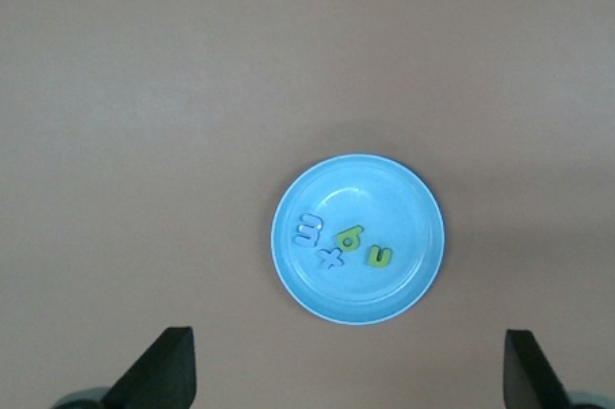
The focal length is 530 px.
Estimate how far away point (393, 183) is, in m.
0.624
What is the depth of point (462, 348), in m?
0.649
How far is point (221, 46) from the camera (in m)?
0.609
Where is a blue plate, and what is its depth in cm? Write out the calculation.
Position in the image: (358, 226)
Opposite edges: (271, 239), (443, 239)
Size in the image = 443 - 271 = 172 px
Real size ≈ 20.0 cm
Distance = focal length * real size / size in the image = 530 * 20.0 / 172 = 61.6 cm
